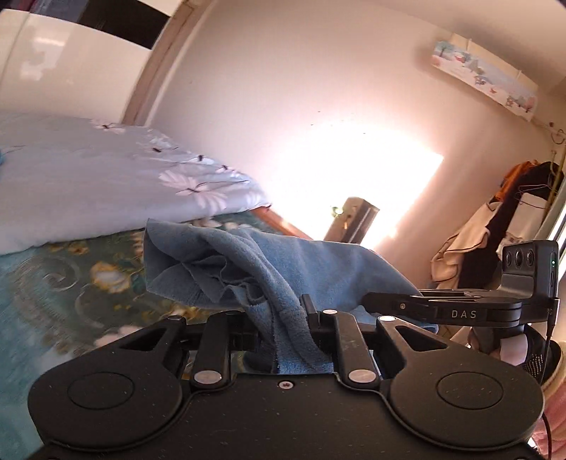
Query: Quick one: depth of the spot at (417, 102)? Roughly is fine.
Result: 1.67 m
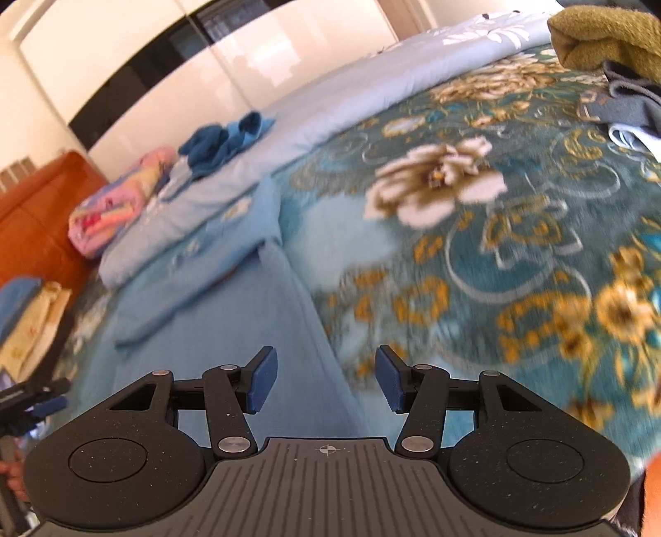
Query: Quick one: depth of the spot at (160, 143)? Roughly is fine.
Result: 1.60 m
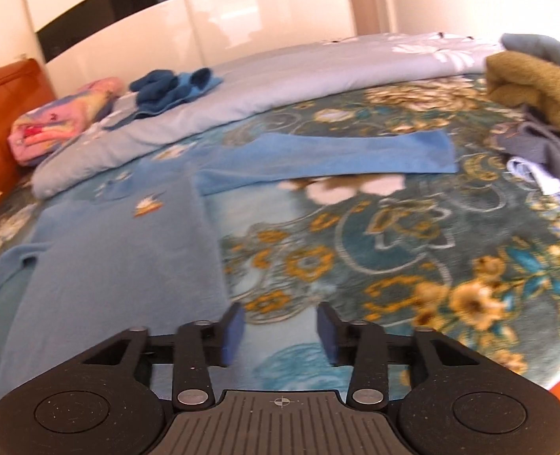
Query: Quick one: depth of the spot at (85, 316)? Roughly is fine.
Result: 0.24 m
